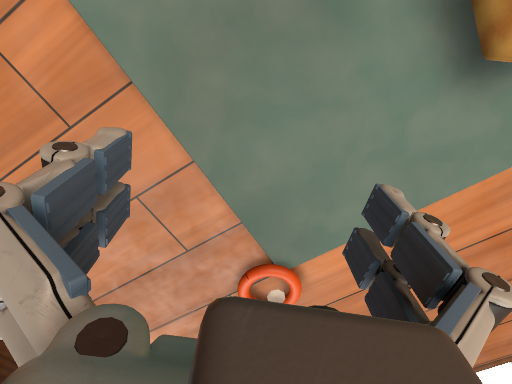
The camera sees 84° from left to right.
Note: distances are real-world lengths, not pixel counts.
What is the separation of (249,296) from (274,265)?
0.058 metres

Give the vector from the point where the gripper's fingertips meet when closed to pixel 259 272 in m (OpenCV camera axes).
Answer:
(0.007, 0.094, 0.199)

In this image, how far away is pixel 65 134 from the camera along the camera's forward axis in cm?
27.8

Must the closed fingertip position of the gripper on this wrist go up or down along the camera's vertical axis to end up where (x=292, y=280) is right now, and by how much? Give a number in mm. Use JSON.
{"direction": "down", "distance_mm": 106}

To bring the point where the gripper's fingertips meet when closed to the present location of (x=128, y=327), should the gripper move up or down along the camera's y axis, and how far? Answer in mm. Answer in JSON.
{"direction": "down", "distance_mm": 20}

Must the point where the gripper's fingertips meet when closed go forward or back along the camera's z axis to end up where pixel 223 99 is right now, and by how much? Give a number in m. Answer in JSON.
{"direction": "forward", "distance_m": 0.110}

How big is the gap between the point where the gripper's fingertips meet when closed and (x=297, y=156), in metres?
0.150

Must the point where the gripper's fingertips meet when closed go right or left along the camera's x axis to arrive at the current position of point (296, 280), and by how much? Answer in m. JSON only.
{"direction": "right", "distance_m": 0.054}

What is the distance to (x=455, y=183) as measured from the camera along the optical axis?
0.305 metres

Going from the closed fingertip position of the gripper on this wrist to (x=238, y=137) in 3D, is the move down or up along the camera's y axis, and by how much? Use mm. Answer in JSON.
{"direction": "up", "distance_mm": 56}

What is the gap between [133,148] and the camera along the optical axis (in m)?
0.286

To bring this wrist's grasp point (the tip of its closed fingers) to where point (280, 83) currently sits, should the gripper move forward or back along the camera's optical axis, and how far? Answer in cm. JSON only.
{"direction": "forward", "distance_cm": 10.4}

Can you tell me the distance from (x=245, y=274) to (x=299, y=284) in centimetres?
7.0

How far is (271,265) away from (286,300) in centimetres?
6.1

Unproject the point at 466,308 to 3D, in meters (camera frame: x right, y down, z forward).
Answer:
(0.057, 0.031, 0.077)

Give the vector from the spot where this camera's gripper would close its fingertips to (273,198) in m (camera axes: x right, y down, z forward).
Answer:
(0.022, 0.003, 0.161)

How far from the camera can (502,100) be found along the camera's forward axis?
26.5cm

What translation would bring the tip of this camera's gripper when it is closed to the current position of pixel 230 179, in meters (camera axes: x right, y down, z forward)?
(-0.024, -0.017, 0.149)

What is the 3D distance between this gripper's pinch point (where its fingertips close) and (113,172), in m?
0.065

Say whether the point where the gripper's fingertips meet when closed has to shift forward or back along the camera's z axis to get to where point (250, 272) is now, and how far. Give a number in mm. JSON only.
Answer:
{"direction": "forward", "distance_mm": 204}
